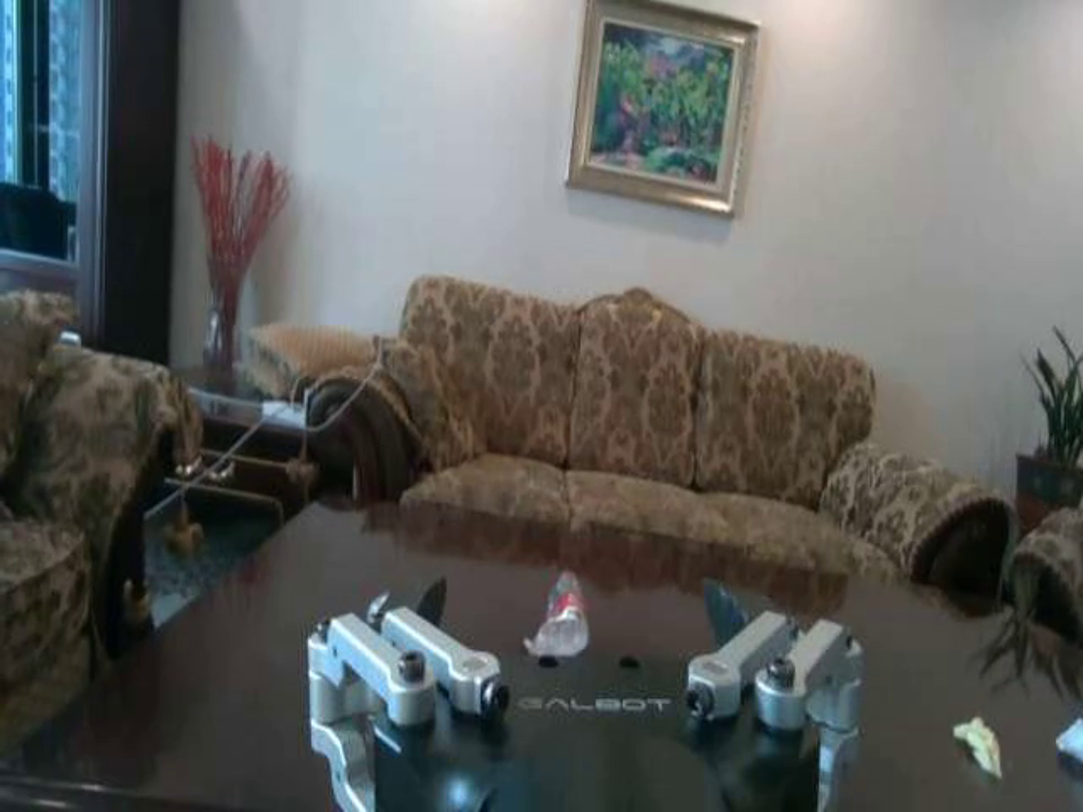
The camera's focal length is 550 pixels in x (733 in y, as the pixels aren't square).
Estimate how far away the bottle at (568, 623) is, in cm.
80.1
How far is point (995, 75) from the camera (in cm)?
259.7
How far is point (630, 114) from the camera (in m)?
2.588
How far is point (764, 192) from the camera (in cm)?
263.5
